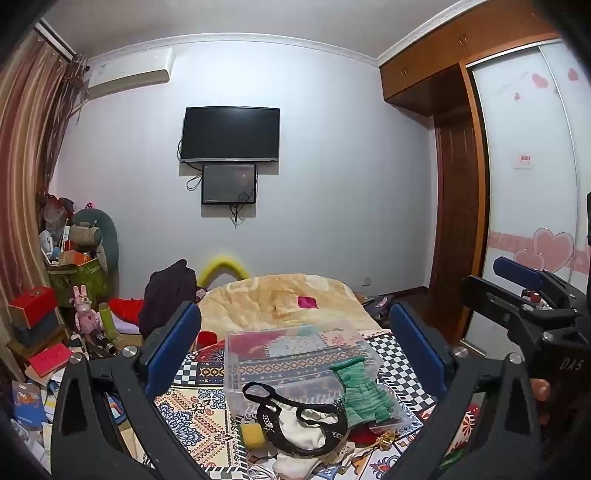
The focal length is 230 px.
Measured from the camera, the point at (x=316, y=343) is forty-six centimetres away.
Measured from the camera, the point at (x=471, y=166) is one hundred sixty centimetres away.
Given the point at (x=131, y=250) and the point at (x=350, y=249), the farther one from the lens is the point at (x=350, y=249).
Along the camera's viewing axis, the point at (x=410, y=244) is two hundred sixteen centimetres out.
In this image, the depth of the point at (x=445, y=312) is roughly one hundred eighty-four centimetres.
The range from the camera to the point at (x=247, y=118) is one hundred forty-nine centimetres.
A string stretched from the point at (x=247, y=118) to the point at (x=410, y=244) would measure one hundred ninety-four centimetres.
